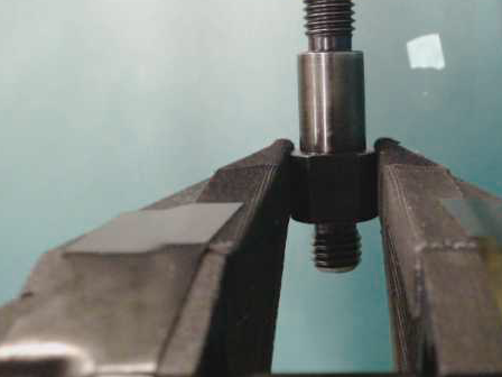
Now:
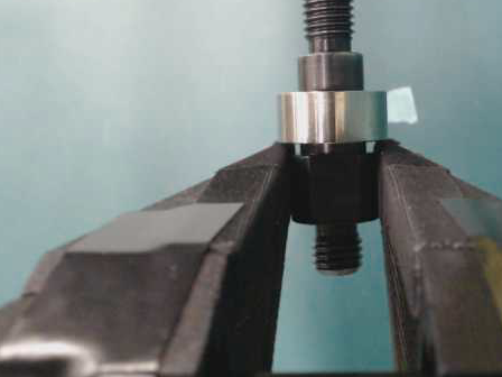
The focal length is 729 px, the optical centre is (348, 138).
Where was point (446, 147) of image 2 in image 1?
[473, 93]
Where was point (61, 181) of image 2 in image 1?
[95, 123]
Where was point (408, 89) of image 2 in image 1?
[436, 36]
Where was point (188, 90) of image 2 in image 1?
[220, 36]
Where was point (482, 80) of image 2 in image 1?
out of view
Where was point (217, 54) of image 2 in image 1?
[249, 1]
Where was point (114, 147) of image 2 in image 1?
[147, 91]
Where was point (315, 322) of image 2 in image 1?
hidden
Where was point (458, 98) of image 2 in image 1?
[485, 45]
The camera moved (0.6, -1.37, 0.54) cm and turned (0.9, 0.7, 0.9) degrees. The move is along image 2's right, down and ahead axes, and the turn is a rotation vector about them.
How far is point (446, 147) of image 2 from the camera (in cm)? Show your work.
Same point in image 1: (473, 93)
Lens distortion: small
With the camera's turn undone = (473, 93) rotated by (-0.9, -0.7, -0.9) degrees = (463, 103)
Shift in y = 103 - 147 = -44 px
Pixels from centre = 103 - 138 = -35 px
Depth = (focal length * move down - pixels from centre * move ahead) / shift = (729 * (-1.37) - (-35) * 0.54) / (-44) = (-998.73 - (-18.9)) / (-44) = -979.83 / (-44) = 22.3 cm
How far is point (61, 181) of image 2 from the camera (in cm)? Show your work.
Same point in image 1: (95, 123)
Lens distortion: small
With the camera's turn undone = (95, 123) rotated by (-0.9, -0.7, -0.9) degrees = (85, 138)
Shift in y = 138 - 181 = -43 px
Pixels from centre = 138 - 138 = 0 px
Depth = (focal length * move down - pixels from centre * move ahead) / shift = (729 * (-1.37) - 0 * 0.54) / (-43) = (-998.73 - 0) / (-43) = -998.73 / (-43) = 23.2 cm
